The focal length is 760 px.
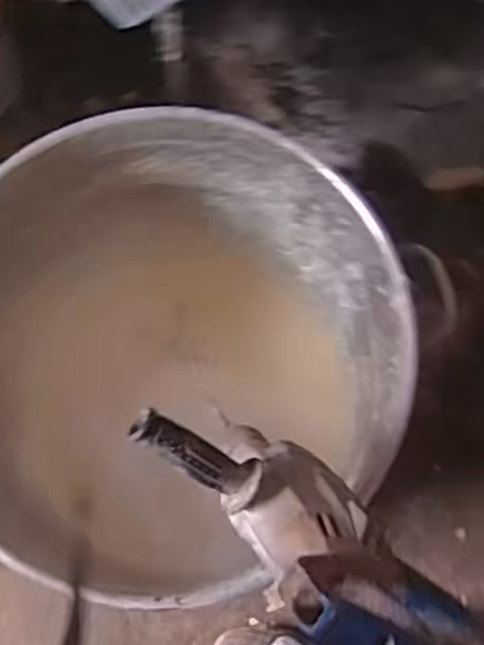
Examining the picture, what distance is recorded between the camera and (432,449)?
1.254 meters

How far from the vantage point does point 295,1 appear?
1.399 m

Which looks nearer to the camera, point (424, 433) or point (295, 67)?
point (424, 433)

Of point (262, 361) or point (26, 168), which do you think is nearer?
point (26, 168)

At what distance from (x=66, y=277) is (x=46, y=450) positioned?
0.853ft

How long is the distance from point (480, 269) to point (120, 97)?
28.08 inches

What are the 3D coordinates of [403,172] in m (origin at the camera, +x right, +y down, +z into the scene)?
(0.264, -0.246, 1.322)

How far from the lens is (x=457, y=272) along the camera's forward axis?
54.86 inches

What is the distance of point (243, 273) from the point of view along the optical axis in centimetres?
116.8

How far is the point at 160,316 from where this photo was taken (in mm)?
1191

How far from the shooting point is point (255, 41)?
1.441 m

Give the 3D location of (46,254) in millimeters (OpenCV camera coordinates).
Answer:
(-289, -99, 1116)

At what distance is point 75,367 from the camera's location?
114.2 centimetres

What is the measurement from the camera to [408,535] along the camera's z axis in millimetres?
1226

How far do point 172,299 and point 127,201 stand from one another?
16.4cm

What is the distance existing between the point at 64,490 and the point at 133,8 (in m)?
0.653

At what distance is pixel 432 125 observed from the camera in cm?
145.5

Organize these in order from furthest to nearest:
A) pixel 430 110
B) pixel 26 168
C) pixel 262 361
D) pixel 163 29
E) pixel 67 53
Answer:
pixel 430 110 → pixel 67 53 → pixel 262 361 → pixel 163 29 → pixel 26 168

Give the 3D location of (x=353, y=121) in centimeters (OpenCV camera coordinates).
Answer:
(20.4, -37.3, 148.8)

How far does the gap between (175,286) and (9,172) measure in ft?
1.345

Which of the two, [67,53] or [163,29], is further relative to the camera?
[67,53]

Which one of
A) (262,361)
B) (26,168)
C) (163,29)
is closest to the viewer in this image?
(26,168)

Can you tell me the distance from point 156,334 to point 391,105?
63.8cm
